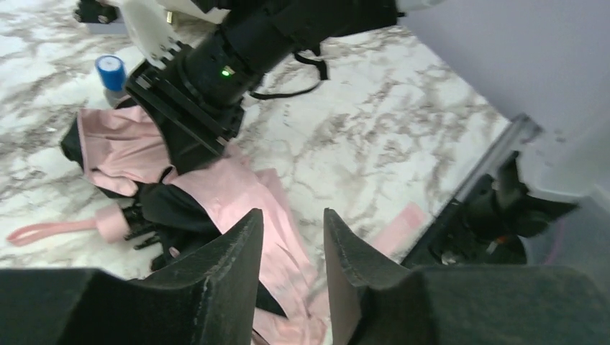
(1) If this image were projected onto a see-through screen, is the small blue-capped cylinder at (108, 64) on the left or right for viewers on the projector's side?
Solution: left
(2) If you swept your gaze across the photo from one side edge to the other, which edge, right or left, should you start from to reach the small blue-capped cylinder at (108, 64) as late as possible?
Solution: right
